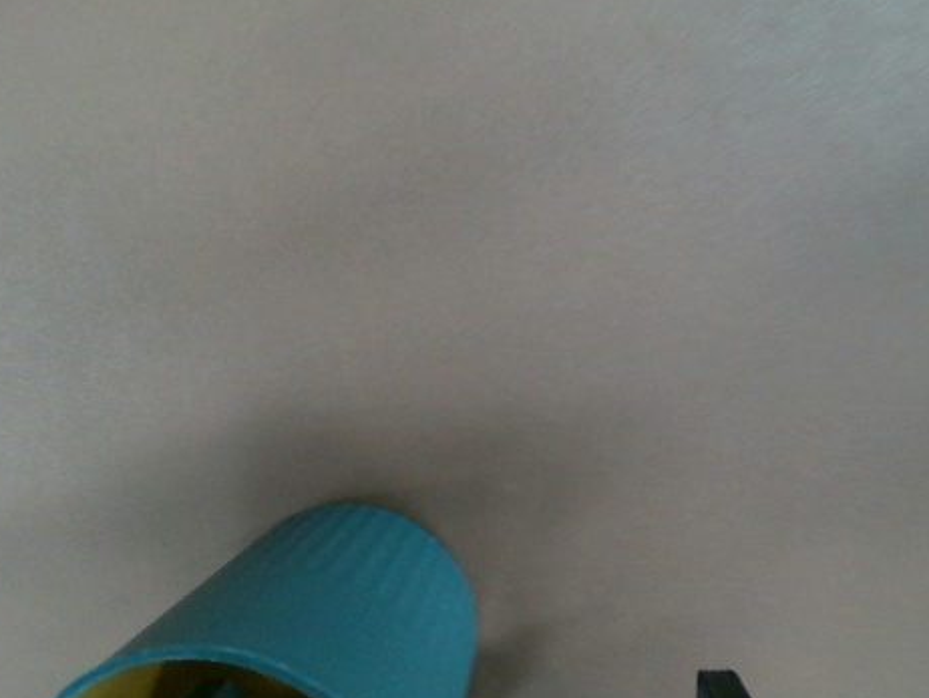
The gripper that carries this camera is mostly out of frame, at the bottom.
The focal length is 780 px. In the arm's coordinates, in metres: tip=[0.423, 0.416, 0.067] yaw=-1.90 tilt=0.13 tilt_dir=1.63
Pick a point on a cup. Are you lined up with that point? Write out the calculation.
Cup: pixel (308, 674)
Going straight down, the gripper lands at: (509, 569)
Offset right in the picture ~ -0.025 m
Offset up in the picture ~ 0.016 m, ignoring height (the point only appears below the landing spot because of the viewpoint)
Picture right, in the arm's axes = (cos(yaw), sin(yaw)) = (cos(-1.90), sin(-1.90)) = (-0.323, -0.946)
Picture up, in the arm's axes = (-sin(yaw), cos(yaw)) = (0.946, -0.323)
Move = offset right * picture right + offset up * picture up = -0.025 * (-0.323, -0.946) + 0.016 * (0.946, -0.323) = (0.023, 0.018) m
New position = tip + move = (0.423, 0.416) + (0.023, 0.018) = (0.446, 0.434) m
Distance to move = sqrt(0.023**2 + 0.018**2) = 0.029 m
Lined up (within 0.02 m)? 0.029 >= 0.02, so no
